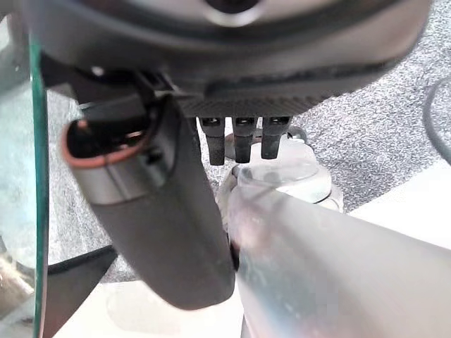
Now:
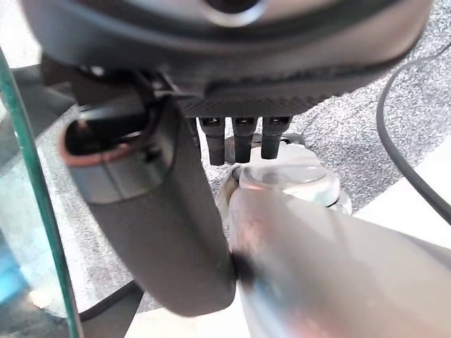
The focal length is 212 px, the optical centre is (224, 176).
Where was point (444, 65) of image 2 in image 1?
[449, 92]
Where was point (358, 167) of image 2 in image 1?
[349, 173]
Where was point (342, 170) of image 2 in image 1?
[334, 174]
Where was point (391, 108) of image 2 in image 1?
[392, 122]
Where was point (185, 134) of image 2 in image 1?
on the gripper
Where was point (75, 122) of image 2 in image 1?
on the gripper
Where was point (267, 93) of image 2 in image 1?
on the gripper
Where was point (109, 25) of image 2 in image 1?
on the gripper
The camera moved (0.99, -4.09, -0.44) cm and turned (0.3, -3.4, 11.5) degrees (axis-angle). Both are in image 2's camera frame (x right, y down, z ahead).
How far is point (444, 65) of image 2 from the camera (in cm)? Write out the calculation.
In image 1: (449, 92)
Lens distortion: small
Without the rotation = (449, 92) rotated by (-0.3, 3.4, -11.5) degrees = (454, 41)
Parallax in y = 41 − 65 = -24 px
Pixels from centre = 41 − 176 = -135 px
Depth = (focal length × move down − pixels from centre × move ahead) / parallax = (212 × (-4.09) − (-135) × (-0.44)) / (-24) = (-867.08 − 59.4) / (-24) = -926.48 / (-24) = 38.6 cm
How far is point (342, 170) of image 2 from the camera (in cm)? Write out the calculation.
In image 1: (334, 174)
Lens distortion: small
Without the rotation = (334, 174) rotated by (-0.3, 3.4, -11.5) degrees = (348, 151)
Parallax in y = 151 − 170 = -19 px
Pixels from centre = 151 − 176 = -25 px
Depth = (focal length × move down − pixels from centre × move ahead) / parallax = (212 × (-4.09) − (-25) × (-0.44)) / (-19) = (-867.08 − 11) / (-19) = -878.08 / (-19) = 46.2 cm
